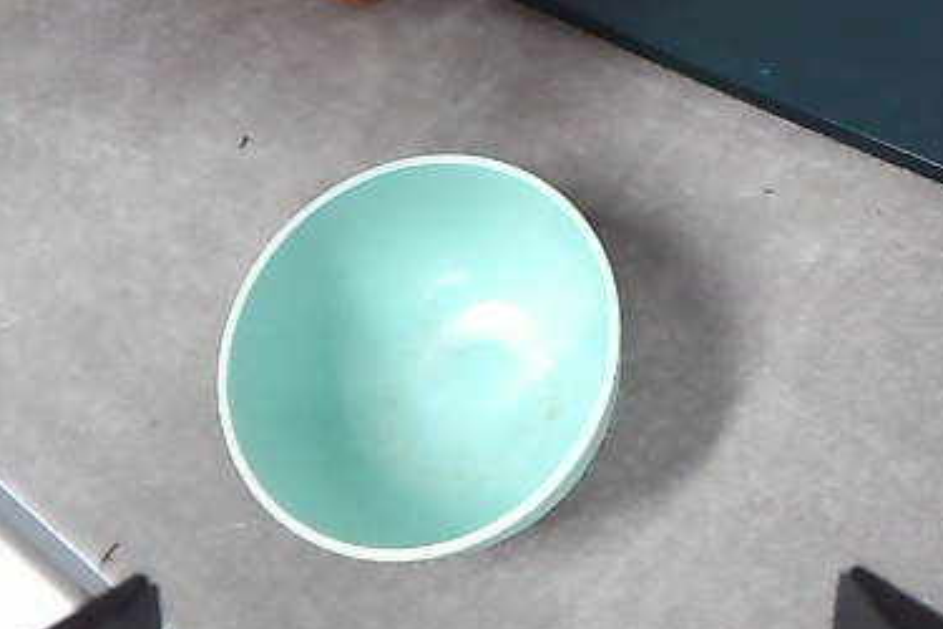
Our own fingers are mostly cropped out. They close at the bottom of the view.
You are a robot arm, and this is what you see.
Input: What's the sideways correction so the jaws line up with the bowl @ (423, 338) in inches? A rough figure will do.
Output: 1 in to the left
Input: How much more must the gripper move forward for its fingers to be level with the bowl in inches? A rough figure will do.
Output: ~10 in
